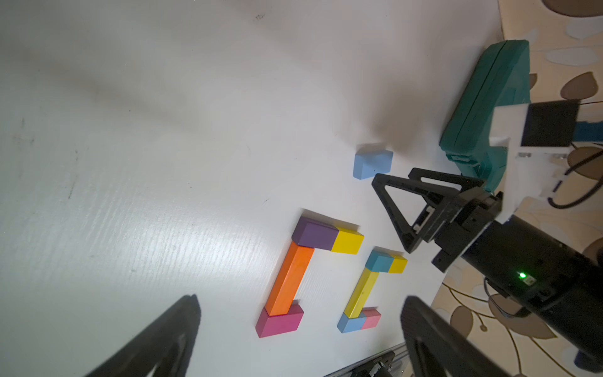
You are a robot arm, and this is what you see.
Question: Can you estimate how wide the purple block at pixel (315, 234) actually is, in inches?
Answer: It measures about 1.2 in.

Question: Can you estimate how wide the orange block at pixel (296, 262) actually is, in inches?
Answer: It measures about 1.2 in.

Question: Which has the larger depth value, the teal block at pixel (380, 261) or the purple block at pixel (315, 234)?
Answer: The teal block, I'd say.

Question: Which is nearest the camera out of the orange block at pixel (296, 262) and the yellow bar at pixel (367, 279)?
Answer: I'd say the orange block.

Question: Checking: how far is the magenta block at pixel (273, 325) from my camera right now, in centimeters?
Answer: Depth: 26.1 cm.

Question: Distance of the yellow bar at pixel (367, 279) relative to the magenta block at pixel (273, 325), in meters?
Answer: approx 0.180 m

